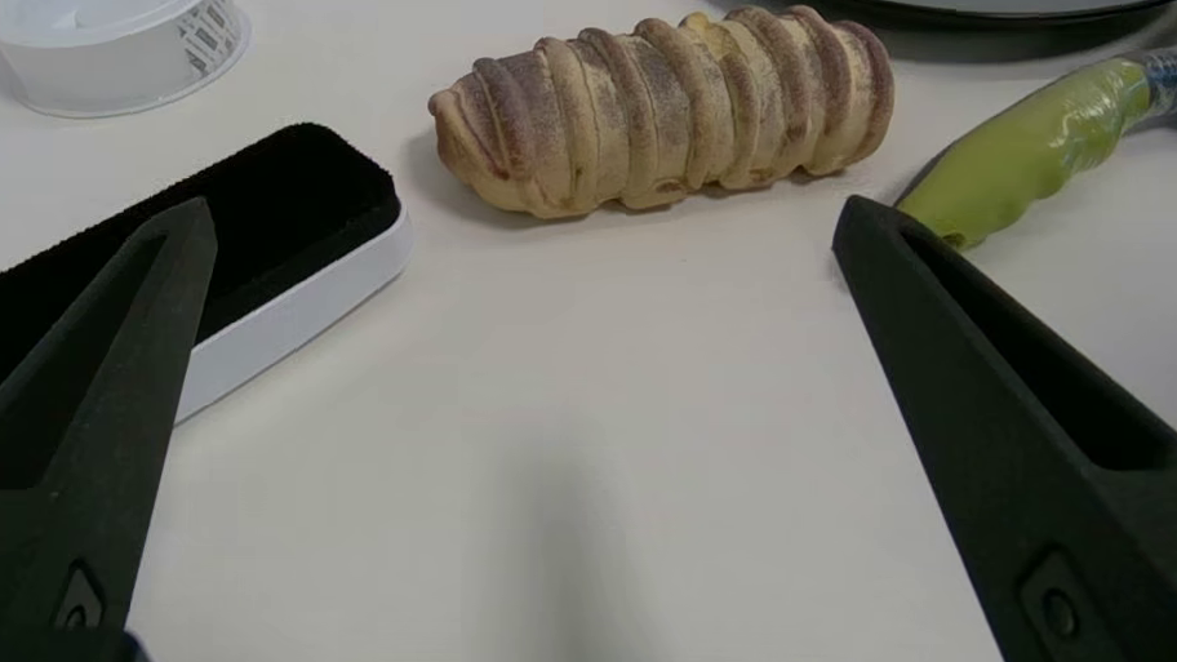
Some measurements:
[request] Tell me how far into the scene the bread roll located at (669,110) sits, measured from the camera. Use cm. No need to be exact. Answer in JSON.
[reply] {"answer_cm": 25}
[request] Quick check: width of the bread roll located at (669,110) in cm? No need to be exact. Answer in JSON.
[reply] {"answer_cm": 6}
[request] Please, the length of the bread roll located at (669,110) in cm? No need to be exact. Answer in JSON.
[reply] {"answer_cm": 14}
